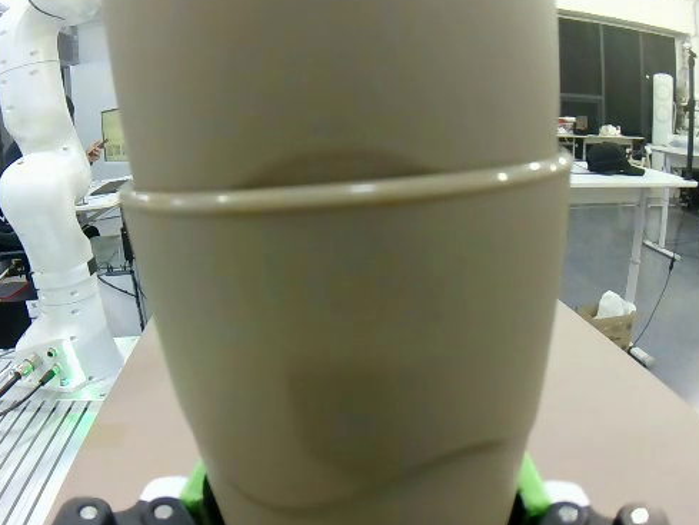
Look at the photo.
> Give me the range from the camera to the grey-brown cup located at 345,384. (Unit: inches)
2.8 in.
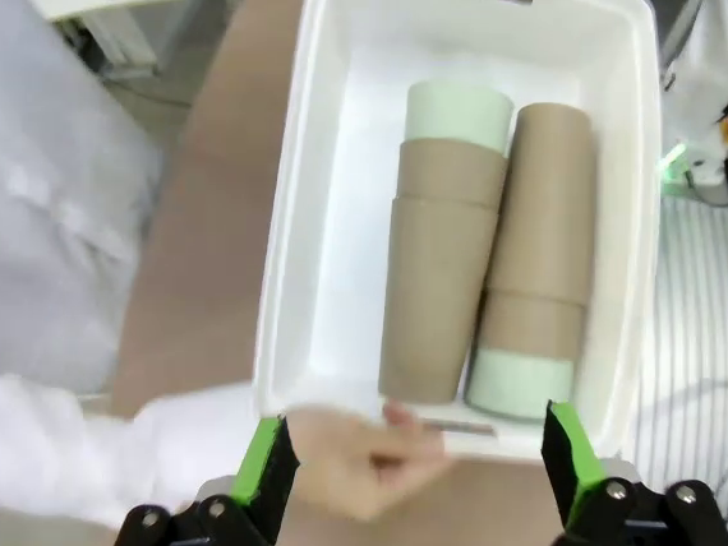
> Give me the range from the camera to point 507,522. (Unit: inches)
16.7 in.
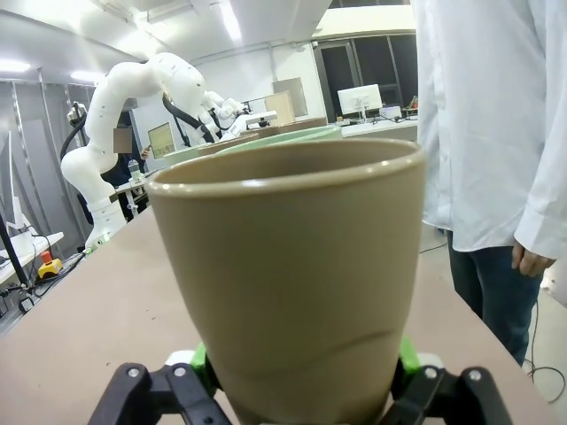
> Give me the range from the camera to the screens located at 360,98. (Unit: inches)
201.0 in.
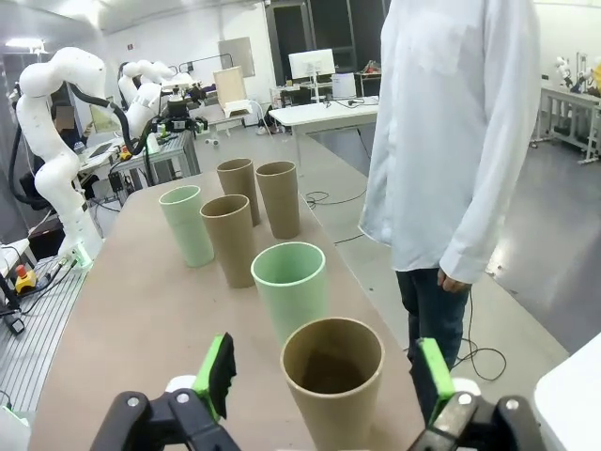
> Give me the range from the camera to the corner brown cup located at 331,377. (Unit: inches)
13.1 in.
